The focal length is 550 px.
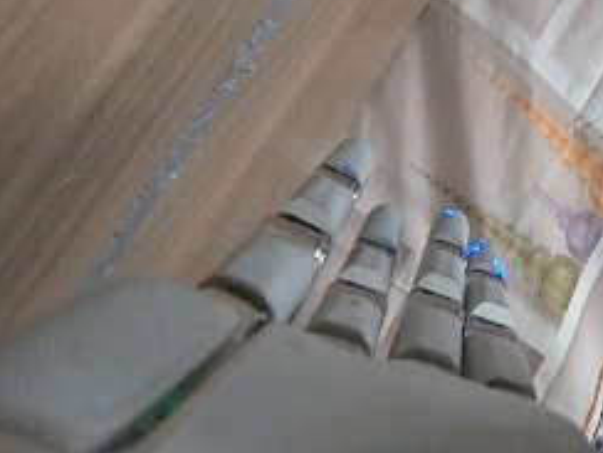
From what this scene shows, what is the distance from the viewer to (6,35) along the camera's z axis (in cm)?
18.7

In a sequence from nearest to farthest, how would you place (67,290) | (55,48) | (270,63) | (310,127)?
(55,48) < (67,290) < (270,63) < (310,127)

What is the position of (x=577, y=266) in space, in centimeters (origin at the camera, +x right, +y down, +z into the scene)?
(27.0, 3.7, 50.2)

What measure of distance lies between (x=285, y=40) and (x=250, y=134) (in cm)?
6.1

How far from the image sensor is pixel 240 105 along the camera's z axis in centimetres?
33.3

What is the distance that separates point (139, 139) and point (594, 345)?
0.440m

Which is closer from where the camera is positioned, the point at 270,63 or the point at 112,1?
the point at 112,1

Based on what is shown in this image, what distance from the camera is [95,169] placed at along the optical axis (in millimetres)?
260

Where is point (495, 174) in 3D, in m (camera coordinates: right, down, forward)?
(0.186, -0.048, 0.515)

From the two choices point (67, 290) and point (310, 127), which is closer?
point (67, 290)

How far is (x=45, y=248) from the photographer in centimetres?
26.6

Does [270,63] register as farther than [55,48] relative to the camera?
Yes

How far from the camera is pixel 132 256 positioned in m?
0.335

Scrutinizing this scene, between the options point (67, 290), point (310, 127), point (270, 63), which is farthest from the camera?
point (310, 127)

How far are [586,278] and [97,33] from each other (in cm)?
45.8

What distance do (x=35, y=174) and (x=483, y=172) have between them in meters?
0.386

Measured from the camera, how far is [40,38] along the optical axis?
0.197 metres

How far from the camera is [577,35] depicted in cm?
50.7

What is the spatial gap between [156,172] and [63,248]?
5.0 cm

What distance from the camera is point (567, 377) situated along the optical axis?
19.62 inches

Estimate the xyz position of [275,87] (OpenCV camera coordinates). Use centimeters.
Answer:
(-1.1, -7.8, 36.1)

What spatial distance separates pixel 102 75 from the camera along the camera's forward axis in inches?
8.98

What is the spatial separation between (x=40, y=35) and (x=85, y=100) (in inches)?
1.39
